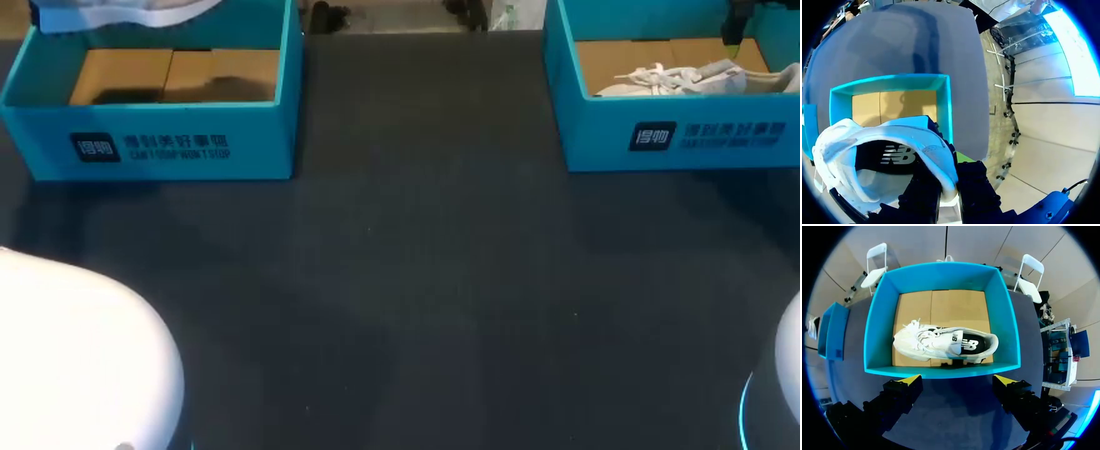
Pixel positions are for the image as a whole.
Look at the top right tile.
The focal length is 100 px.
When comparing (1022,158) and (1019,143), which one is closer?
(1022,158)

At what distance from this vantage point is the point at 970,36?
0.39 metres

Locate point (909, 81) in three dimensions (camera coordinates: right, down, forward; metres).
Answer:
(-0.103, -0.082, 0.227)

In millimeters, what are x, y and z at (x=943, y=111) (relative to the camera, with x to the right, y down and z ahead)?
(-18, -8, 268)

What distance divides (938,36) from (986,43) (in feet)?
4.93

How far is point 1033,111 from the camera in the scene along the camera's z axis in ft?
3.29

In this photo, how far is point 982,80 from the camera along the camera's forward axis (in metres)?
0.41

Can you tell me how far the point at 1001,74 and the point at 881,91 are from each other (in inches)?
67.37

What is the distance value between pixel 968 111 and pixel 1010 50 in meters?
1.78

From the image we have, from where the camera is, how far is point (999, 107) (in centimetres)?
143.0

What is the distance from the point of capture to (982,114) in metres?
0.42

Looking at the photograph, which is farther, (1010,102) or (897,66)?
(1010,102)

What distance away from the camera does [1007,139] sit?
5.068ft

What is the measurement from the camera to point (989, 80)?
134.9cm

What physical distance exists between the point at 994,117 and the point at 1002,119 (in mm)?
207

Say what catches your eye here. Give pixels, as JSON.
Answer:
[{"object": "dark insole", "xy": [895, 156]}]

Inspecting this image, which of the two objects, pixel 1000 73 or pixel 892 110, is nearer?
pixel 892 110

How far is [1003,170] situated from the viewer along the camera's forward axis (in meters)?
1.59
